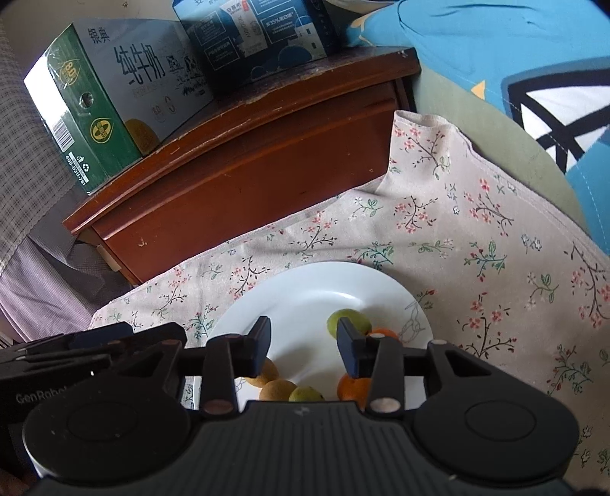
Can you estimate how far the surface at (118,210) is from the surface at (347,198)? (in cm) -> 29.7 cm.
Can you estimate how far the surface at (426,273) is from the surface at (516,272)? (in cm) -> 8.4 cm.
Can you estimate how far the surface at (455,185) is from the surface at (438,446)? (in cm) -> 26.1 cm.
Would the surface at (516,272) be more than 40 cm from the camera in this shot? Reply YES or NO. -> NO.
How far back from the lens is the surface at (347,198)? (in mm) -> 339 mm.
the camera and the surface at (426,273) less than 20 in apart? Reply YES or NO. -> YES.
